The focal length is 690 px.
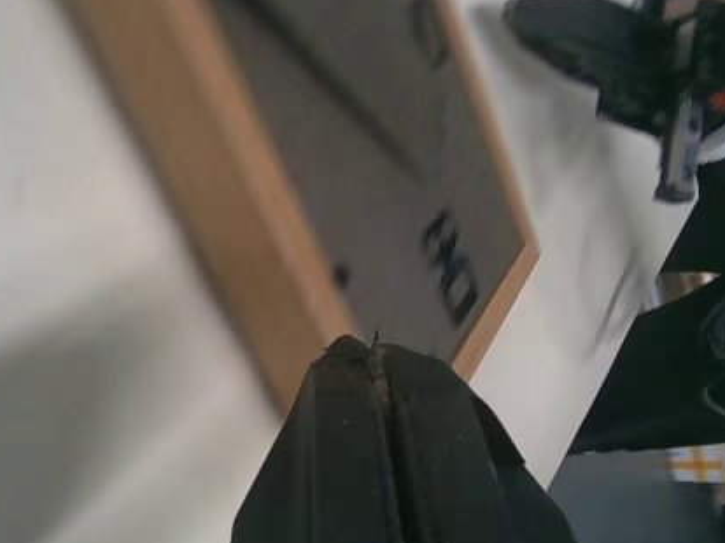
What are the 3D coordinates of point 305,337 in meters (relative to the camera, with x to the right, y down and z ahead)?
(-0.013, 0.015, 0.151)

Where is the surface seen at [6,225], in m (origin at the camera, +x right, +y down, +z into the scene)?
(-0.065, -0.009, 0.122)

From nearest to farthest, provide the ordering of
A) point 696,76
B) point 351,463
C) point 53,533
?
point 351,463 → point 53,533 → point 696,76

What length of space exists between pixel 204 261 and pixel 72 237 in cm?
3.2

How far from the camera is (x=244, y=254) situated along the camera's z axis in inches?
5.85

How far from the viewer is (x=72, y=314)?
0.13 metres

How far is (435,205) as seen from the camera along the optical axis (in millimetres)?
201

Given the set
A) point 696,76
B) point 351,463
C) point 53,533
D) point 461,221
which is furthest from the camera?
point 696,76

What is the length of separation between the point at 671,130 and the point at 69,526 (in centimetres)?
28.8

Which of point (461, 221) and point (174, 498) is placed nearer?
point (174, 498)

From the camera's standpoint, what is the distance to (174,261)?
5.89 inches

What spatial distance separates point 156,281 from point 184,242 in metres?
0.01

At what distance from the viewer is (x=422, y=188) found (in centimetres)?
19.7

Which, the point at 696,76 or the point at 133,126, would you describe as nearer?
the point at 133,126

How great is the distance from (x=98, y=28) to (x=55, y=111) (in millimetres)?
21

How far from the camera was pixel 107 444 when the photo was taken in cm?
13.3

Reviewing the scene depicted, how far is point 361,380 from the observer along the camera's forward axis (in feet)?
0.26

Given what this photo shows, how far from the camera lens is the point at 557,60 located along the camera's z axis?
1.041 feet

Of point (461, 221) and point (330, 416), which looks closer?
point (330, 416)

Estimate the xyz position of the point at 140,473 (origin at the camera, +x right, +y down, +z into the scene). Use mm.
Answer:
(-46, 42, 137)

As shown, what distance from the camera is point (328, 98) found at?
16.4 cm

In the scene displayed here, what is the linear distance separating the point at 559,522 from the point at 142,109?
11.6cm

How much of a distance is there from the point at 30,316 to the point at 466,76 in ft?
0.54
